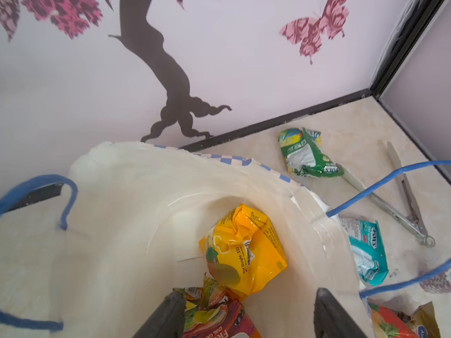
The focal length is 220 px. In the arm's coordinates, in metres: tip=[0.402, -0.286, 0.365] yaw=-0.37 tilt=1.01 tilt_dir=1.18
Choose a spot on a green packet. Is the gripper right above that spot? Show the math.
Green packet: pixel (307, 162)
Where the gripper would land: (240, 315)
Gap right in the image ~ 0.149 m
Gap up in the image ~ 0.283 m
Image right, in the arm's axes = (cos(yaw), sin(yaw)) = (cos(-0.37), sin(-0.37)) = (0.932, -0.362)
Image up, in the arm's axes = (-sin(yaw), cos(yaw)) = (0.362, 0.932)
Move = gap right * image right + gap up * image up = 0.149 * (0.932, -0.362) + 0.283 * (0.362, 0.932) = (0.241, 0.210) m
Goal = tip + move = (0.402, -0.286) + (0.241, 0.210) = (0.643, -0.076) m
Length of the move = sqrt(0.241**2 + 0.210**2) = 0.320 m
Lined up (within 0.02 m)? 0.320 >= 0.02, so no
